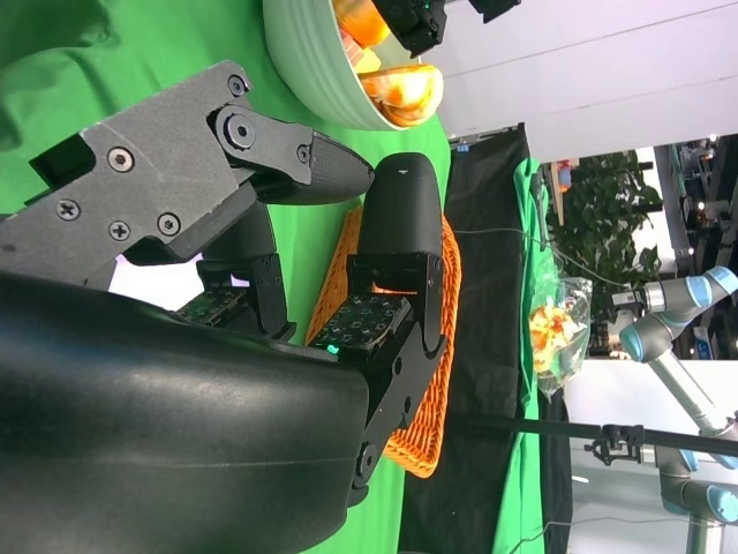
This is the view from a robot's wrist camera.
estimated depth of pixel (503, 171): 1.20 m
pixel (550, 140) depth estimate: 2.70 m
depth of pixel (660, 91): 2.23 m
depth reading for pixel (718, 477): 1.32 m
pixel (330, 302)/pixel (498, 37) farther from lens: pixel (498, 37)
